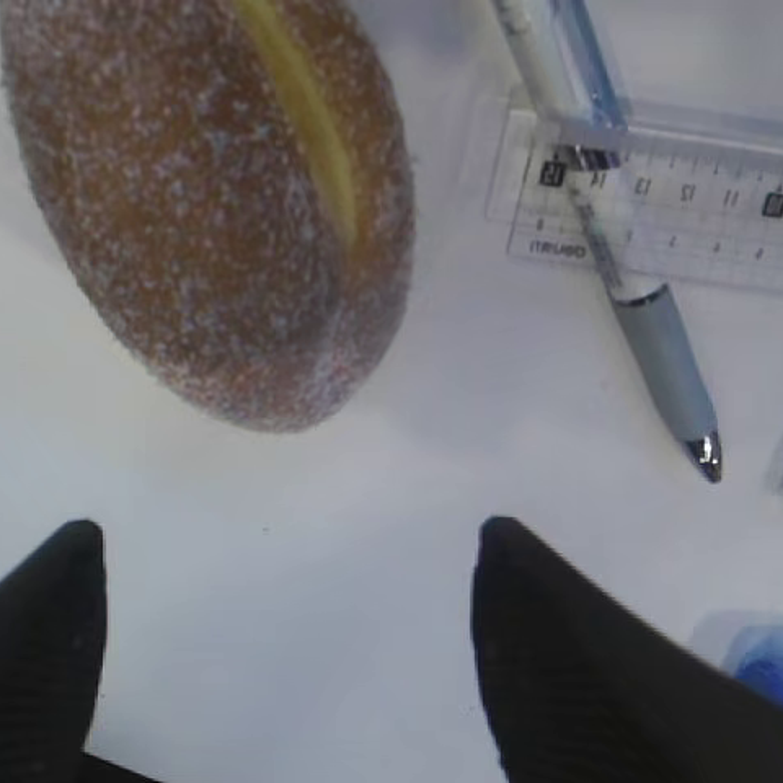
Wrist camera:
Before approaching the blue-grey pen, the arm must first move 54 mm to the right and 77 mm up.
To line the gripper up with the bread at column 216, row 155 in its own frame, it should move 11 mm to the left and 59 mm up.
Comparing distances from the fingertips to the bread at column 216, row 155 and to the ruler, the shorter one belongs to the bread.
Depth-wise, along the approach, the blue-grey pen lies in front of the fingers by 81 mm.
